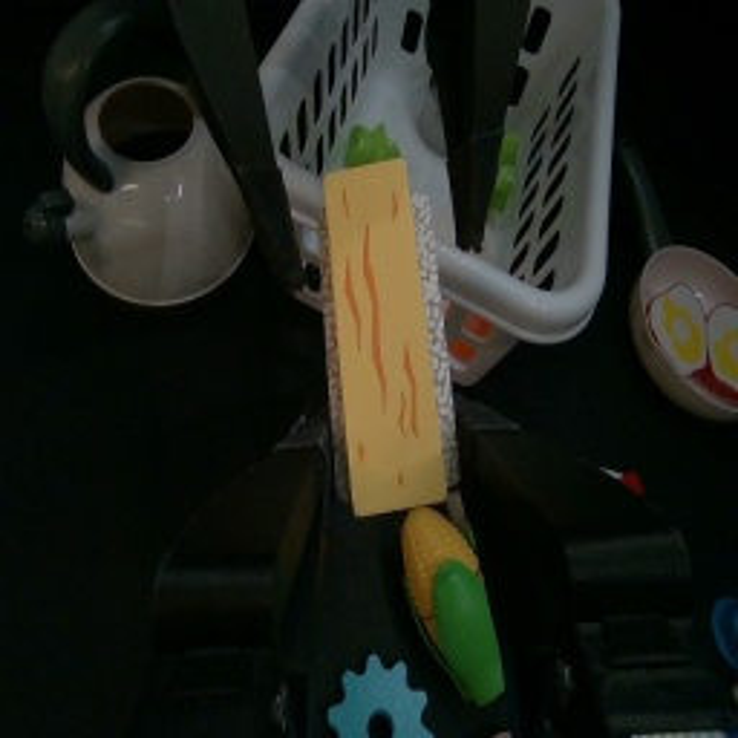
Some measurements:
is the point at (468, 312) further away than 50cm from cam Nope.
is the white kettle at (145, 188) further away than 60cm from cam Nope.
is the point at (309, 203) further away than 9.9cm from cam Yep.
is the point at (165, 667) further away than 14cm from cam Nope.
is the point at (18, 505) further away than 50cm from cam Nope.
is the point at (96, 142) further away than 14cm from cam Yep.
